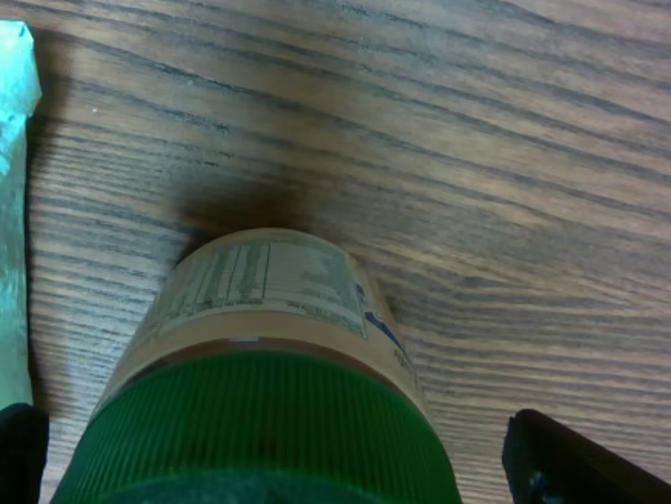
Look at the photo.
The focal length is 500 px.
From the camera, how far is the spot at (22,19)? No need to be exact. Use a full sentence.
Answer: The range from the camera to the spot at (22,19) is 4 inches.
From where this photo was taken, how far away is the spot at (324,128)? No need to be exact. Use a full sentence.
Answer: The camera is separated from the spot at (324,128) by 5 inches.
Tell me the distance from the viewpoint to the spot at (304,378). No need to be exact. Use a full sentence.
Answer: Looking through the camera, the spot at (304,378) is about 3 inches away.
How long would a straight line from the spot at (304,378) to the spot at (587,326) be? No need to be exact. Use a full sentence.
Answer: Measured in 3D, the distance from the spot at (304,378) to the spot at (587,326) is 4 inches.
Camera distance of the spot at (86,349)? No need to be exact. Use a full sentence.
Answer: The camera sees the spot at (86,349) at a depth of 6 inches.
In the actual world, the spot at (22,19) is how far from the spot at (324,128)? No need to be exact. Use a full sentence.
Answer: The segment joining the spot at (22,19) and the spot at (324,128) has a length of 3 inches.
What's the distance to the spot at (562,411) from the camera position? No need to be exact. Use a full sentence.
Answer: The estimated depth of the spot at (562,411) from the camera is 6 inches.
